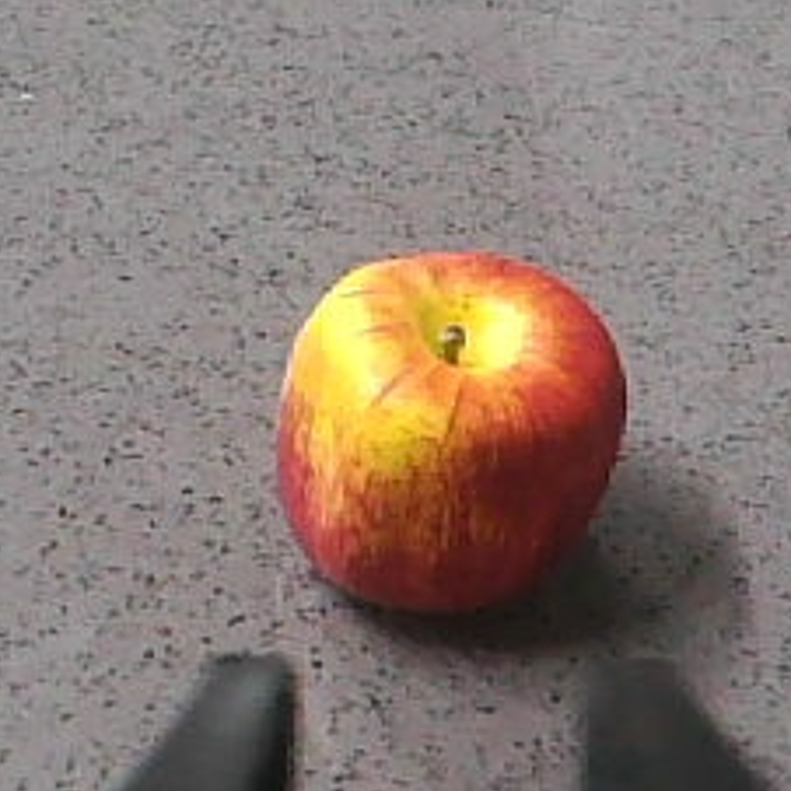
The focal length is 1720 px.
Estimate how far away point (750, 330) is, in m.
0.449
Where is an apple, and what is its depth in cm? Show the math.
Location: (453, 414)
Endpoints: (451, 253), (451, 610)
Size in pixels = 610 - 253 = 357 px
Actual size: about 7.4 cm
Distance from the camera = focal length * actual size / size in pixels = 1720 * 7.4 / 357 = 35.7 cm
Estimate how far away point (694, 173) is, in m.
0.502
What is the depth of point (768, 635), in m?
0.371
